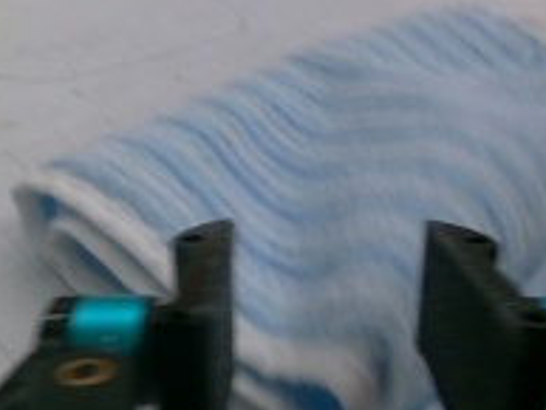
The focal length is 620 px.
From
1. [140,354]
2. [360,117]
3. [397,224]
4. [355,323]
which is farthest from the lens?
[360,117]

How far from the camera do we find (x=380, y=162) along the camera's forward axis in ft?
0.642

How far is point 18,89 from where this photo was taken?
23.2 centimetres

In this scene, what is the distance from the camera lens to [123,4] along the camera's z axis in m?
0.309

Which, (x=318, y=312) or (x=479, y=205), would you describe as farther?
(x=479, y=205)

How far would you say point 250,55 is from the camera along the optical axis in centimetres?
29.6

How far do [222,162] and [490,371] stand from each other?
0.399 ft

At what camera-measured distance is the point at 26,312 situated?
0.153 metres

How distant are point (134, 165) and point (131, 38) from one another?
0.138 m

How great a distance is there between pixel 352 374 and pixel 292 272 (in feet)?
0.169

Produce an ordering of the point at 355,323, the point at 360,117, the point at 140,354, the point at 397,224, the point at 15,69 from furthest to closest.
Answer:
1. the point at 15,69
2. the point at 360,117
3. the point at 397,224
4. the point at 355,323
5. the point at 140,354

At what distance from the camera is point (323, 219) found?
177 millimetres

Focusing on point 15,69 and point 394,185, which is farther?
point 15,69

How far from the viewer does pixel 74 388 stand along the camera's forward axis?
0.206ft

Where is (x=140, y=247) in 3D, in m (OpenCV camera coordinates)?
(-0.030, 0.010, 0.138)

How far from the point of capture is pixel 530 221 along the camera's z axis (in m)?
0.194

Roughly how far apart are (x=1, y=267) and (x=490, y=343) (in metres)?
0.132

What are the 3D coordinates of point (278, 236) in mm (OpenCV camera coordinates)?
(2, 9, 173)

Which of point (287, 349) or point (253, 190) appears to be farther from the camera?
point (253, 190)

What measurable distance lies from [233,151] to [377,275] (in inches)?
2.69

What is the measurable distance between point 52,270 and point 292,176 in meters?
0.077

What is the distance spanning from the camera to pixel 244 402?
120 mm

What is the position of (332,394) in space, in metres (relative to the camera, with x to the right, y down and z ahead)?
(0.011, 0.034, 0.107)
